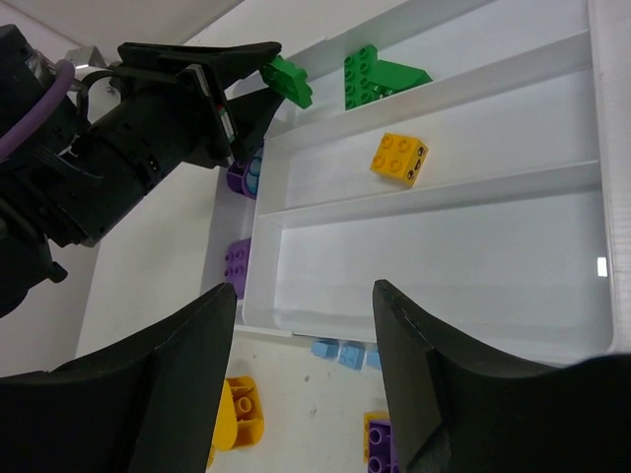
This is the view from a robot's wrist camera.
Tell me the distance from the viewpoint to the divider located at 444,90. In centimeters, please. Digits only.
27.8
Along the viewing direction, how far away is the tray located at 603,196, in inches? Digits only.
7.7
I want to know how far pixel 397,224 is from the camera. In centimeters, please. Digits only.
30.1
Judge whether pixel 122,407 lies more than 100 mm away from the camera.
no
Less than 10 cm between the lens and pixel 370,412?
no
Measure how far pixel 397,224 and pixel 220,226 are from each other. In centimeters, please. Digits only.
19.4
